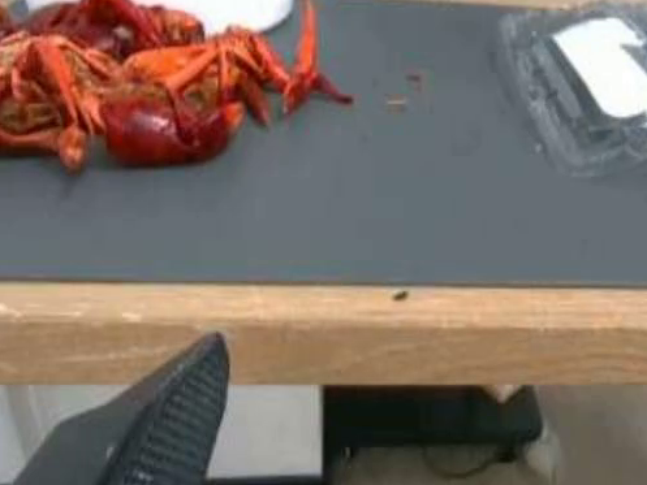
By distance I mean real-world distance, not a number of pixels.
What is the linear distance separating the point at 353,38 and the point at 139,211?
247mm

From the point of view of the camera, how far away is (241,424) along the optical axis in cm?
113.2

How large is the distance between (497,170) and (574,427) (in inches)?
43.84

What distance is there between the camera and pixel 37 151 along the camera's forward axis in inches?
12.64

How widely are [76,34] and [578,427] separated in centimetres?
119.5

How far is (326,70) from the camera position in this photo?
42.5 centimetres

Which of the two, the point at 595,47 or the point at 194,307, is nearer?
the point at 194,307

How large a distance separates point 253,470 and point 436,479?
34.8 centimetres

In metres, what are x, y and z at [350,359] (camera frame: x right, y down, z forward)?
(0.010, 0.033, 0.232)

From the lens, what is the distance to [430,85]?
1.338ft

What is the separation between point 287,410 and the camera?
111.5cm

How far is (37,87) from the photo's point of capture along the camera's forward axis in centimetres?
31.8

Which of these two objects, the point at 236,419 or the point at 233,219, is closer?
the point at 233,219

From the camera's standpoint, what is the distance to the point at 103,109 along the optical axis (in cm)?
30.8

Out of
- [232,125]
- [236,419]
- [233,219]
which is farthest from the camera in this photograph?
[236,419]

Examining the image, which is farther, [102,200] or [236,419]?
[236,419]

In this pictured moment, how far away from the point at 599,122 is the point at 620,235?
0.068 metres

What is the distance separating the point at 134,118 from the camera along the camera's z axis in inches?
12.12

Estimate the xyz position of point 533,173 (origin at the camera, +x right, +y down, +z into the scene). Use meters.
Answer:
(0.107, -0.026, 0.313)

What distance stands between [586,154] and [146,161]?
217 mm

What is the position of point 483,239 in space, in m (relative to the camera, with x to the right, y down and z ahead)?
(0.069, 0.000, 0.264)

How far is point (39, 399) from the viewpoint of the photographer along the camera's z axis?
109.8cm

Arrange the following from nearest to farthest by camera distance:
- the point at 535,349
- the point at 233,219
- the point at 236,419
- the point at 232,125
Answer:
the point at 535,349
the point at 233,219
the point at 232,125
the point at 236,419
